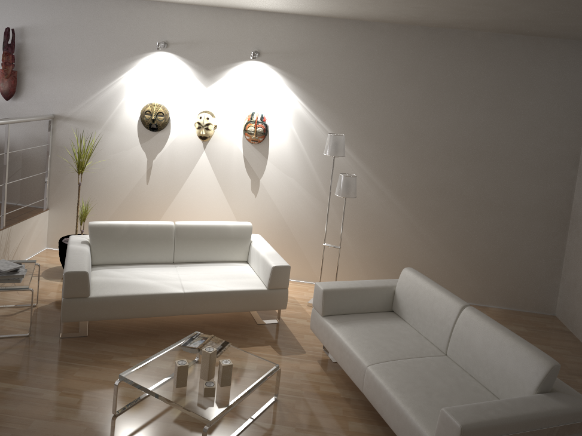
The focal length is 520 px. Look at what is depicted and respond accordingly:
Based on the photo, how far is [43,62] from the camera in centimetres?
541

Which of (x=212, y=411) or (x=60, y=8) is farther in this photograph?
(x=60, y=8)

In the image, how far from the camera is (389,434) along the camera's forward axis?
11.5ft

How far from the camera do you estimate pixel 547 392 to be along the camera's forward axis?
3070 mm

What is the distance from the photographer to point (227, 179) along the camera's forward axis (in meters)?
5.57

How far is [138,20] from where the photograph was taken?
5224 millimetres

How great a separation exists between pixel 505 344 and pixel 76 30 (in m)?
4.91

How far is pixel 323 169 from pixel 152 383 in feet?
9.41

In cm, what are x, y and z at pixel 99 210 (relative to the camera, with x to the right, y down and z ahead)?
(-209, -8, 577)

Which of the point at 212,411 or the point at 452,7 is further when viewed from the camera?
the point at 452,7

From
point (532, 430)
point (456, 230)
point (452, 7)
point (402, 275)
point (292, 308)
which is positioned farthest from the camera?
point (456, 230)

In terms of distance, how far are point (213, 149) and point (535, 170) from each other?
3303 mm

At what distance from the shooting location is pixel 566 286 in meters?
5.43

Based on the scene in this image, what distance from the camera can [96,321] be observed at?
446 centimetres

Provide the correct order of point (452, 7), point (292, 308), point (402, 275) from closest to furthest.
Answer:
point (452, 7)
point (402, 275)
point (292, 308)

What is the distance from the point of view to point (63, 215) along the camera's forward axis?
5812 mm

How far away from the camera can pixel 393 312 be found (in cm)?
430

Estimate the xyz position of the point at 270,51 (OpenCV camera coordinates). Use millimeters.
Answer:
(-216, -1711, 5206)

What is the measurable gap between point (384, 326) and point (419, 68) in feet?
8.57

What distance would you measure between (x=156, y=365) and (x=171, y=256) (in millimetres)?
1436

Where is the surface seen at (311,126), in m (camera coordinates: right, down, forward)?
(0.22, -0.94, 5.37)

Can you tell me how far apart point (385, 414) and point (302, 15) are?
3687mm
